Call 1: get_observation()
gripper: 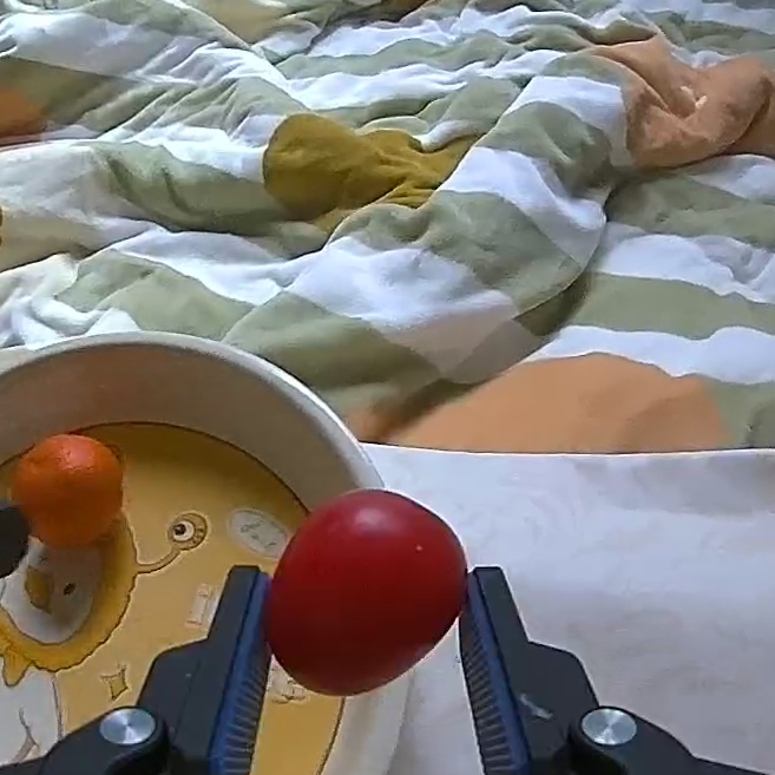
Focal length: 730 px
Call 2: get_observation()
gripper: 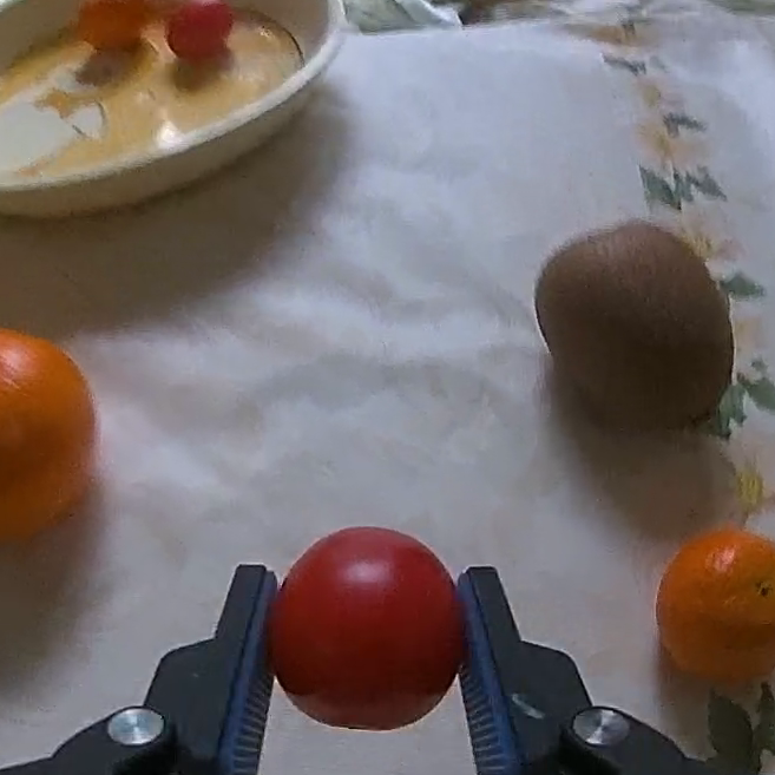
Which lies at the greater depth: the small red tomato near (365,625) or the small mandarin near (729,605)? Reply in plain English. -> I think the small mandarin.
